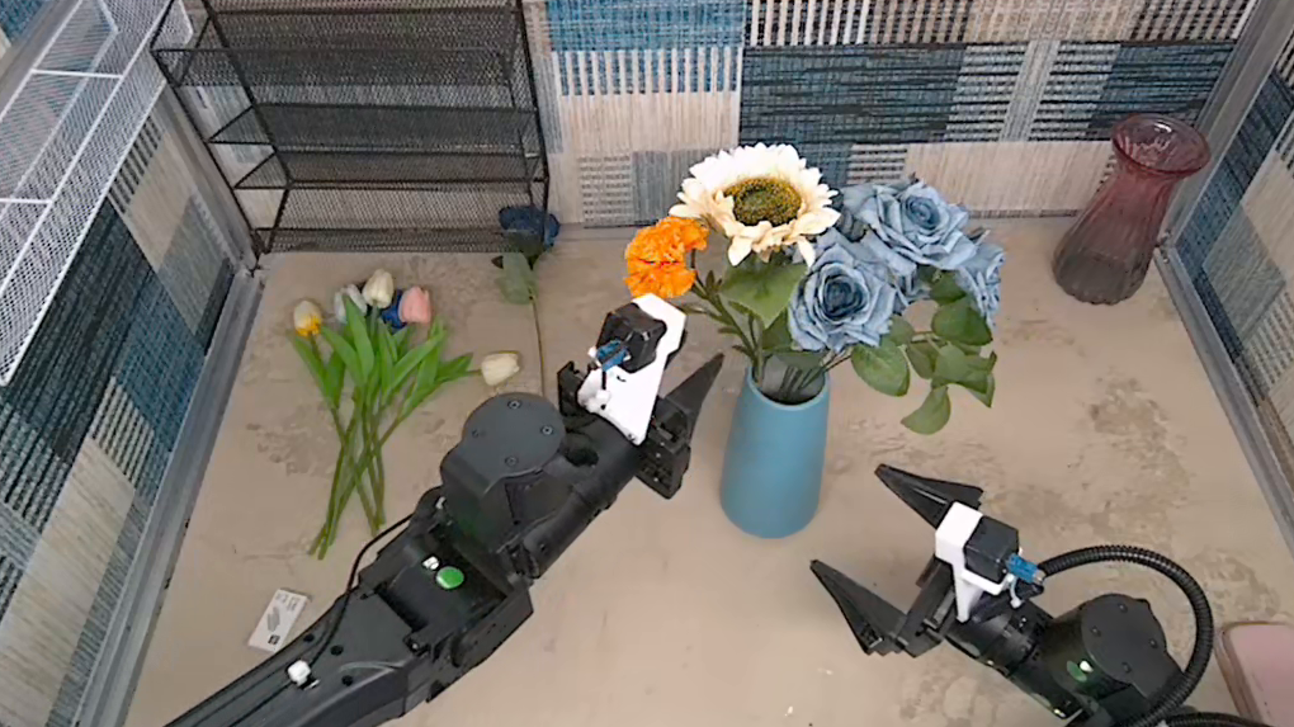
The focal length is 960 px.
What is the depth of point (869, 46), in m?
1.09
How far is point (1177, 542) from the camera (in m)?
0.96
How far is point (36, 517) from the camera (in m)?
0.85
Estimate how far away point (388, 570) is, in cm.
55.5
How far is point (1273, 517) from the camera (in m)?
0.98
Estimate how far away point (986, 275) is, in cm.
70.9
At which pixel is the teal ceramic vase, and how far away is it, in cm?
(775, 457), 84.3 cm
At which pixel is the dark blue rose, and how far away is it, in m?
(533, 222), 1.174 m
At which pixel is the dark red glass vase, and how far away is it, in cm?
(1105, 244), 110.5 cm
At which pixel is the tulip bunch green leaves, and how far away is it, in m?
(386, 350), 1.073 m
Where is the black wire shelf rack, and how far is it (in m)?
(348, 108), 1.130 m
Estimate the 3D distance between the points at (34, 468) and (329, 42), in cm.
51.8
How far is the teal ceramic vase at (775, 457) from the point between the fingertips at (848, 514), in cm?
11.3
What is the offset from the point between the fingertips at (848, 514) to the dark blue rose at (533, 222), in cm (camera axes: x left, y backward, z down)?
30.6, -43.0, -27.1
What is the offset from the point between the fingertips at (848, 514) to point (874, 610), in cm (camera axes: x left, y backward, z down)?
-0.8, 6.1, 5.7
